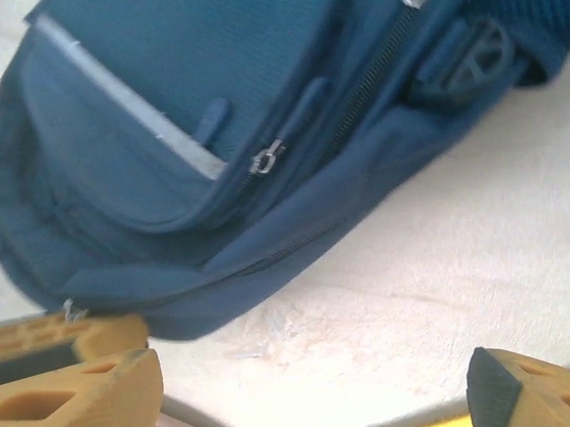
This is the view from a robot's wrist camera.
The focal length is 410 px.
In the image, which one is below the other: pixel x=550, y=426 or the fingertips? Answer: pixel x=550, y=426
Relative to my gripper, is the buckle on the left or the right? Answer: right
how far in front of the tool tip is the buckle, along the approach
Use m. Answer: 0.075 m
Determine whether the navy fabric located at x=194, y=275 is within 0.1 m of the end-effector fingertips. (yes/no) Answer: yes
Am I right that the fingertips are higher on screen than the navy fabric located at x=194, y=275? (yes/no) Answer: no
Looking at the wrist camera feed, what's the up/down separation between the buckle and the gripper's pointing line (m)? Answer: up 0.063 m
